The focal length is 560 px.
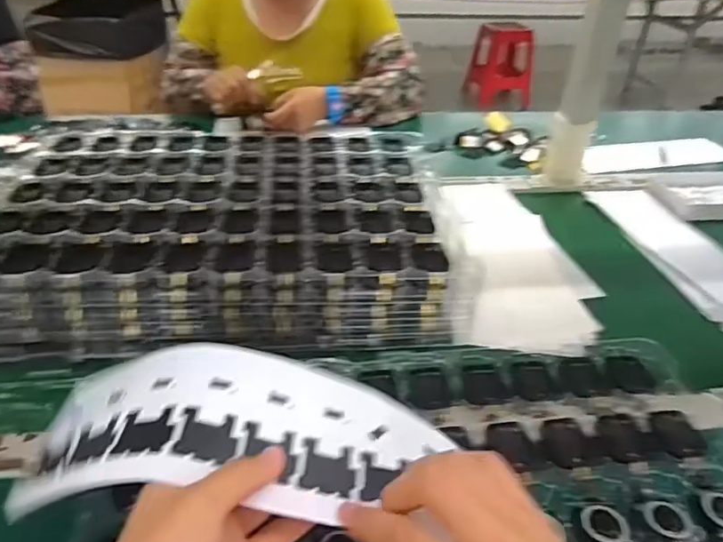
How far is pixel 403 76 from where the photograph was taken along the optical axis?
41.44 inches

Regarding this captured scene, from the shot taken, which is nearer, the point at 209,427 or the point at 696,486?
the point at 209,427

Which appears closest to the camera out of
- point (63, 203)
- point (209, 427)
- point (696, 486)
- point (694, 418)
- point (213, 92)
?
point (209, 427)

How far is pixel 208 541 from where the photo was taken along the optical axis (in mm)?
232

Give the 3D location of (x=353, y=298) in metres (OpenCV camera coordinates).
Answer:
(-0.008, 0.025, 0.512)

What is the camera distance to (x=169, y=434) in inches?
10.87

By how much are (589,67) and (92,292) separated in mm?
678

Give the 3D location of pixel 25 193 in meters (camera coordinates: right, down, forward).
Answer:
(-0.366, -0.085, 0.584)

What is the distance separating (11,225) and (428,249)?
16.07 inches

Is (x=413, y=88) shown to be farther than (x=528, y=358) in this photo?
Yes

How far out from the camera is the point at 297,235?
0.556 meters

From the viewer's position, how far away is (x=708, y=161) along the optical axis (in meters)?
1.006

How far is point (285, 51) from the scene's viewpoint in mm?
1067

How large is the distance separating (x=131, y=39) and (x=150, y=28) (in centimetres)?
10.1

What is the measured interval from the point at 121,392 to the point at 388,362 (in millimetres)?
253

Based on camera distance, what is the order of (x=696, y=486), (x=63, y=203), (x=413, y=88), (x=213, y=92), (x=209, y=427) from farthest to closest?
(x=413, y=88)
(x=213, y=92)
(x=63, y=203)
(x=696, y=486)
(x=209, y=427)

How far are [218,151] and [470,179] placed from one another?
1.325ft

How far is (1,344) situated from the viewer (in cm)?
49.4

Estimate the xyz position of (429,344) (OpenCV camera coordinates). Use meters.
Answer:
(0.066, 0.072, 0.553)

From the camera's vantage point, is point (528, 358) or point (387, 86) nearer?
point (528, 358)

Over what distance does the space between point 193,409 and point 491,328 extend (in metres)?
0.400

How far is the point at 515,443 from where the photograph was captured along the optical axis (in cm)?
44.3

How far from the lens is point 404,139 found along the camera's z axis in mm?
753
